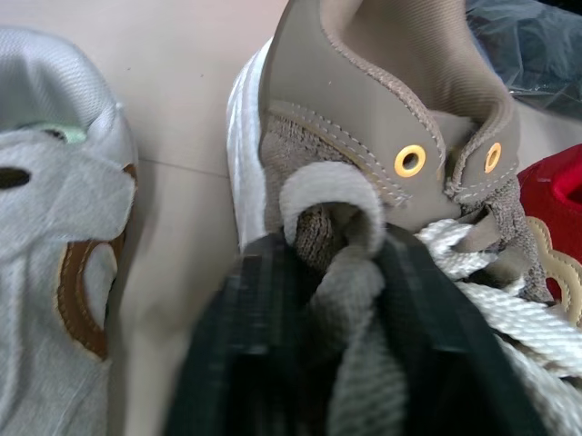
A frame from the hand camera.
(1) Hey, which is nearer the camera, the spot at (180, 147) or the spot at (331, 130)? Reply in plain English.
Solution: The spot at (331, 130), by the look of it.
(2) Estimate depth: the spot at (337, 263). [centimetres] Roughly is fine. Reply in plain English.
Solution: Maybe 7 cm.
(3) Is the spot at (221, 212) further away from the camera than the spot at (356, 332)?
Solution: Yep
